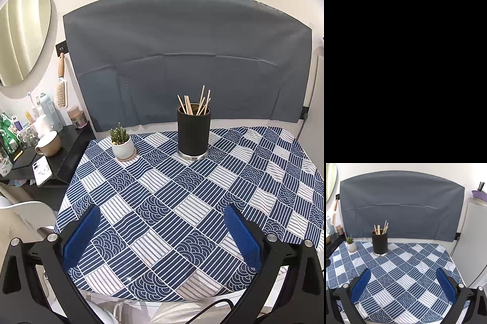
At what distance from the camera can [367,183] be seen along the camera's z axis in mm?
465

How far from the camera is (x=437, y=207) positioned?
0.61 meters

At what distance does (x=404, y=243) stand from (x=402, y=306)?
1.640ft

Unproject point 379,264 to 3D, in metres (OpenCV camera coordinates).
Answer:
(-0.170, 0.128, 0.473)

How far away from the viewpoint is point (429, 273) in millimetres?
445

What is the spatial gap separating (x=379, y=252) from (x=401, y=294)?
1.022ft

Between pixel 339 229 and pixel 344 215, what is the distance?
0.15 metres

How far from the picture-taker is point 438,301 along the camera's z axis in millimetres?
294

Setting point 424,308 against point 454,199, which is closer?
point 424,308

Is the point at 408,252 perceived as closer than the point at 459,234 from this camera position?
Yes

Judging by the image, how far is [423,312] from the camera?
0.25 metres

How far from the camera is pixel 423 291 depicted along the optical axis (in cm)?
34.2

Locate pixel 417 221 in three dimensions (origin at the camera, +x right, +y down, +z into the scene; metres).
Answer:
(0.095, -0.183, 0.673)

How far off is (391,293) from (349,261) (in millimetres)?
369

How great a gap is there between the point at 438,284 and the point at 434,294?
0.218ft

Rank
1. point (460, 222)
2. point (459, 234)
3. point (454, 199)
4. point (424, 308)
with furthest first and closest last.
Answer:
point (459, 234) → point (460, 222) → point (454, 199) → point (424, 308)

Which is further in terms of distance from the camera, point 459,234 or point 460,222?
point 459,234

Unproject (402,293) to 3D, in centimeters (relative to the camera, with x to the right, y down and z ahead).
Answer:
(-1.7, 23.4, 33.0)

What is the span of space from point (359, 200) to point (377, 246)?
0.44 metres

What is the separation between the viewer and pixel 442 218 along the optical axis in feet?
2.17

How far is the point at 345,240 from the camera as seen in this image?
695 mm

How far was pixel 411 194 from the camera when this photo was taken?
0.55 m

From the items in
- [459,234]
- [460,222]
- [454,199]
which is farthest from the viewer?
[459,234]
